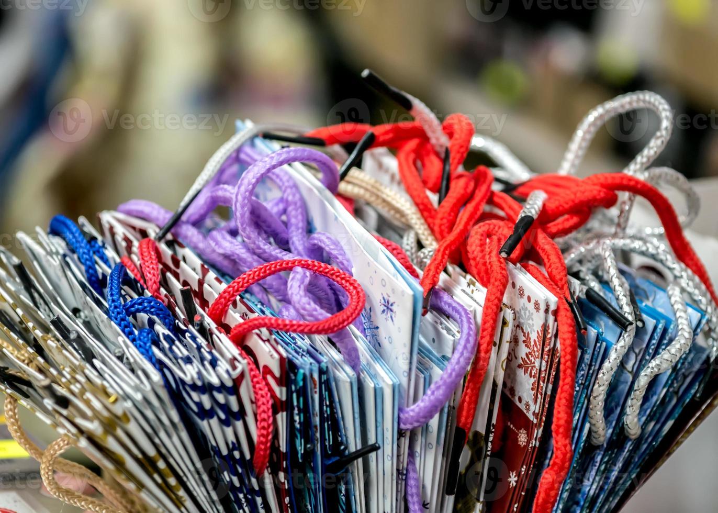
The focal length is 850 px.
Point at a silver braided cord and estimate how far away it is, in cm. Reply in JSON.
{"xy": [614, 351], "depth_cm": 23.4}
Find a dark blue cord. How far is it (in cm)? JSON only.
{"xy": [133, 309], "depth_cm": 22.6}
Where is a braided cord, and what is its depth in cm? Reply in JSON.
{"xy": [283, 325], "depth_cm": 21.8}
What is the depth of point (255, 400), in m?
0.218
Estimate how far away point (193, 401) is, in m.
0.213
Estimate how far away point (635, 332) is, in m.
0.241
